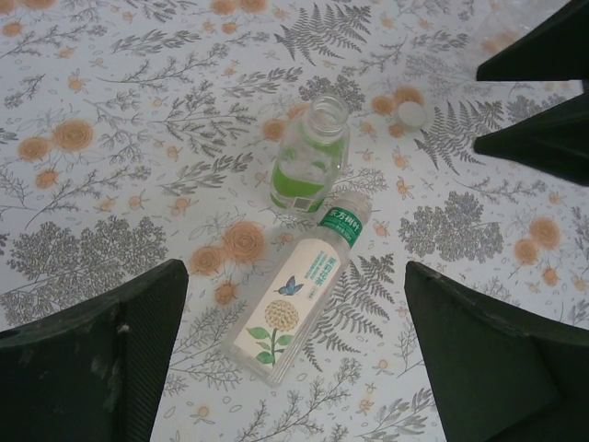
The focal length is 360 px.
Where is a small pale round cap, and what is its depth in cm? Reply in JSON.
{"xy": [412, 111], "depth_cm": 45.5}
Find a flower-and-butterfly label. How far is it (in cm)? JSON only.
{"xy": [281, 318], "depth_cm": 29.9}
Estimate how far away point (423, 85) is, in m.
0.486
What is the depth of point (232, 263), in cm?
37.1
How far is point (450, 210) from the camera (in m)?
0.429
